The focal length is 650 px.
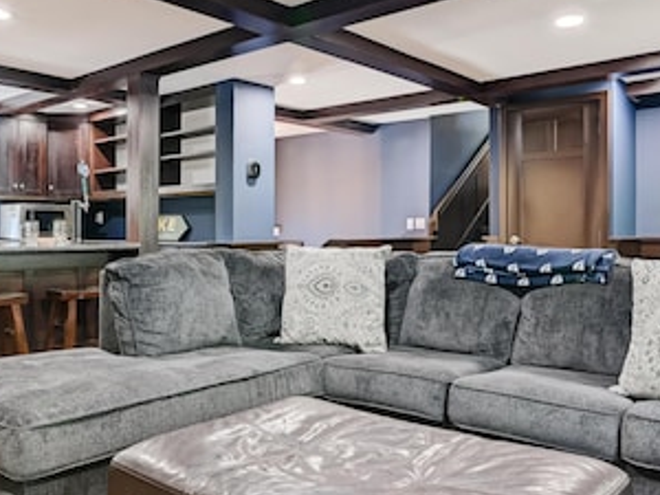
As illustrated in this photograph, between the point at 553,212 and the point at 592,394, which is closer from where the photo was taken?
the point at 592,394

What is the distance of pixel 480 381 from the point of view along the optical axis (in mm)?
2496

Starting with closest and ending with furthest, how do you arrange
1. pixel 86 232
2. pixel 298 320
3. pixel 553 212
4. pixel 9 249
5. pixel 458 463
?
pixel 458 463, pixel 298 320, pixel 9 249, pixel 553 212, pixel 86 232

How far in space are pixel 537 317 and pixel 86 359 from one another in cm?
188

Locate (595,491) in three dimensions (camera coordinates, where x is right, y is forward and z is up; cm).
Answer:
(57, 147, -53)

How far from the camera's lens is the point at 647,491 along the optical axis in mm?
2141

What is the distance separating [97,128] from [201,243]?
2.37 metres

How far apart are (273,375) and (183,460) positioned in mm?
1128

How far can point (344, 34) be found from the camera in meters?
4.35

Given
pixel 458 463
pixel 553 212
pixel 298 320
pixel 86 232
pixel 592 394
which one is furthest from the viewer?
pixel 86 232

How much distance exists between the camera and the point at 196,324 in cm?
296

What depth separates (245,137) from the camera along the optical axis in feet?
19.0

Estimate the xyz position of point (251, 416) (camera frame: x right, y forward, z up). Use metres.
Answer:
(-0.23, 1.91, -0.49)

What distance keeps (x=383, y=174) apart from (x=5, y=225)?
14.6ft

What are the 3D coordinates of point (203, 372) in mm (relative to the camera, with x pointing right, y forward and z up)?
(-494, 2494, -480)

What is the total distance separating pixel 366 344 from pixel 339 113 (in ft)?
14.6

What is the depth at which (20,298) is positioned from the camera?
4.10 m

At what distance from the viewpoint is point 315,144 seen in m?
8.71

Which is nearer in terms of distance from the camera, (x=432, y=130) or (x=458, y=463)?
(x=458, y=463)

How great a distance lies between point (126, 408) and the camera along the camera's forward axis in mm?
2147

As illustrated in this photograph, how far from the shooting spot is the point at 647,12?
13.7 ft

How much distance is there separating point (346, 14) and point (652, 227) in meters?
4.10
